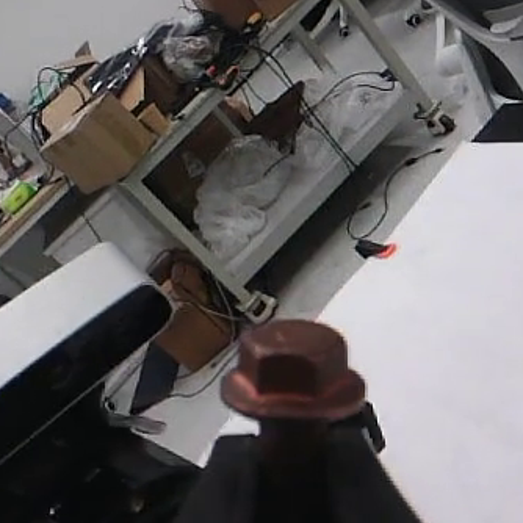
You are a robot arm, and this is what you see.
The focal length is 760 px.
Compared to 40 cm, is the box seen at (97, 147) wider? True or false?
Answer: false
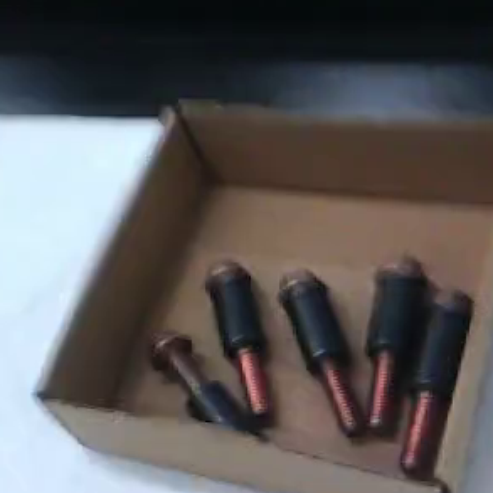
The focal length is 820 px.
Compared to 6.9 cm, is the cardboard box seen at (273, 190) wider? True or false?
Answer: true
